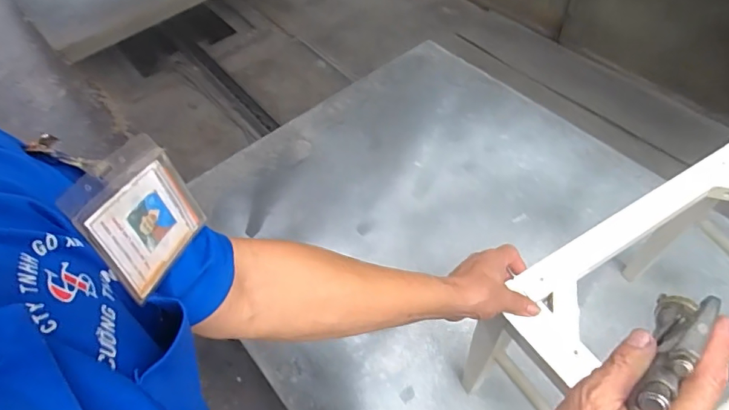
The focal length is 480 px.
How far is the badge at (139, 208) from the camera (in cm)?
32.8
